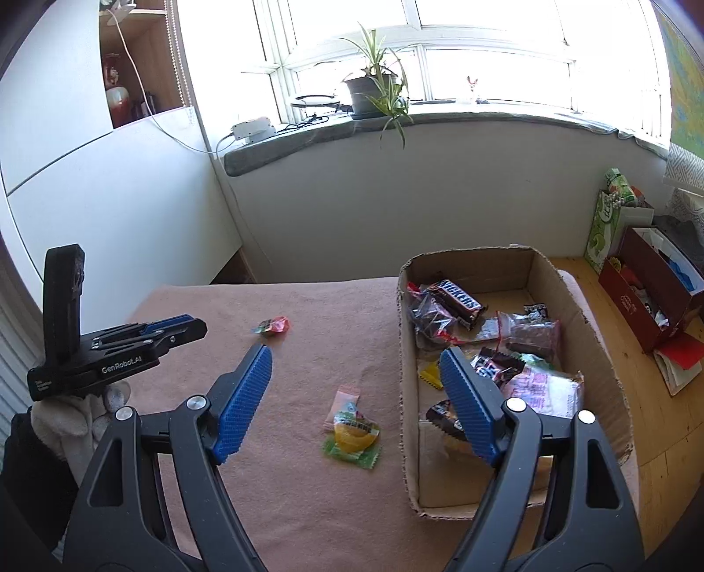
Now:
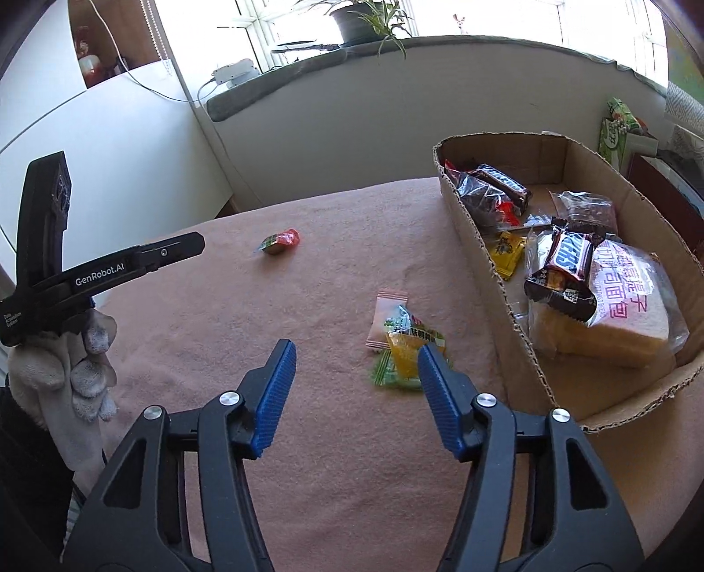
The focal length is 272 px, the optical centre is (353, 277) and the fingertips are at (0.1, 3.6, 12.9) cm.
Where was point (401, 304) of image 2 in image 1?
[353, 399]
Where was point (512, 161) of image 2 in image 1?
[478, 272]
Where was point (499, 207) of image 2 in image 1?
[440, 334]
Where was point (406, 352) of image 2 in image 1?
[346, 437]
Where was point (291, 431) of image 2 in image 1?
[265, 474]
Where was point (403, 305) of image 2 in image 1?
[354, 401]
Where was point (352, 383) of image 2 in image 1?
[310, 449]
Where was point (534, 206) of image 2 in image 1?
[487, 318]
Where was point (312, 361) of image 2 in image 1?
[285, 429]
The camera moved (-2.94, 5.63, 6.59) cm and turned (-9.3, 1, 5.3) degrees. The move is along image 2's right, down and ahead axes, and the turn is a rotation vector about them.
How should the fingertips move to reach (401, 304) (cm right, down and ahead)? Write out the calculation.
Match in image 1: (353, 399)
Lens distortion: too large to triangulate
Depth by eye ≈ 19.3 cm
Right of the camera = (x − centre x) × depth ÷ focal length = (401 − 353) × 19.3 ÷ 272 = 3.4 cm
Down from the camera = (y − centre y) × depth ÷ focal length = (304 − 277) × 19.3 ÷ 272 = 1.9 cm
From the fingertips = (right, down, depth) − fingertips = (3.4, 1.9, 19.3) − (0.1, 3.6, 12.9) = (3.3, -1.7, 6.4) cm
If I closed now, would that point be between the fingertips? no
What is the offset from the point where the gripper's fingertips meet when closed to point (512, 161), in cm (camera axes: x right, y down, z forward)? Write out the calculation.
Match in image 1: (478, 272)
Lens distortion: too large to triangulate
Depth by eye ≈ 23.5 cm
Right of the camera ≈ 17.0 cm
Down from the camera ≈ -12.4 cm
From the fingertips = (right, down, depth) − fingertips = (17.0, -12.4, 23.5) − (0.1, 3.6, 12.9) = (16.9, -16.0, 10.6) cm
If I closed now, would that point be between the fingertips? no
